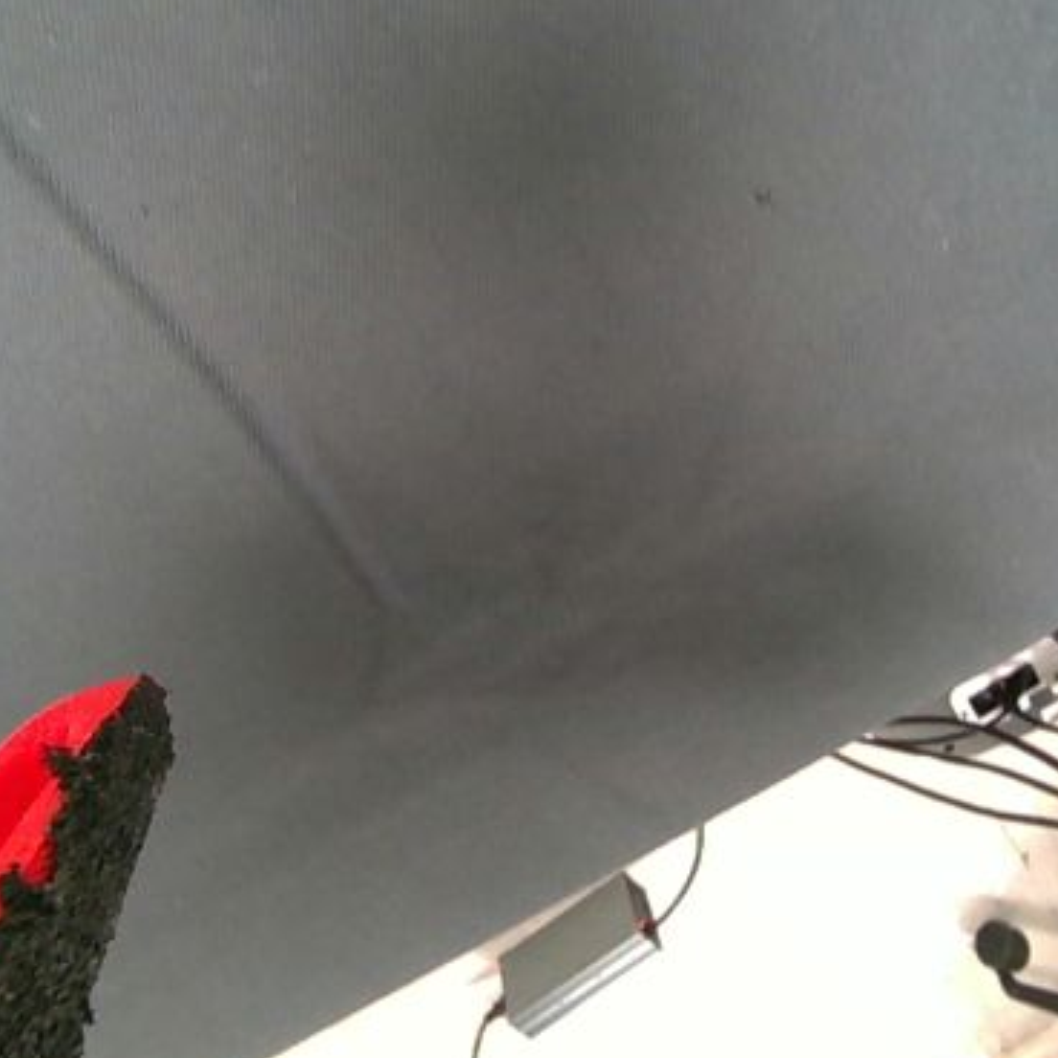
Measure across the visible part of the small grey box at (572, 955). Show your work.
Real size ≈ 22.2 cm
Edges: (506, 1003), (649, 901)
Size in pixels = sqrt((649 - 506)^2 + (1003 - 901)^2) = 176 px
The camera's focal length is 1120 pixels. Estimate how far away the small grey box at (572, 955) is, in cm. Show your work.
Distance from the camera = focal length * real size / size in pixels = 1120 * 22.2 / 176 = 141.3 cm
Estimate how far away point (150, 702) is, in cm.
9.3
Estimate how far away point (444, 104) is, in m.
0.13
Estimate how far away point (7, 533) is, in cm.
14.3
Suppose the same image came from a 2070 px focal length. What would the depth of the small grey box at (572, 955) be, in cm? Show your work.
Distance from the camera = focal length * real size / size in pixels = 2070 * 22.2 / 176 = 261.1 cm
